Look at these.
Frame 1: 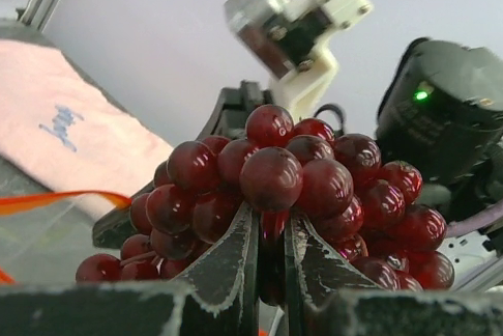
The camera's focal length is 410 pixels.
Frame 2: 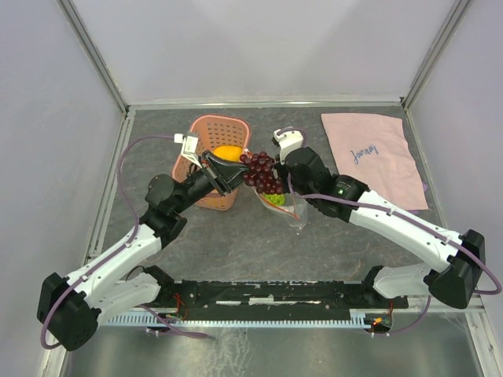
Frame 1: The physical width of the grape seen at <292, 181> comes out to 1.9 cm.
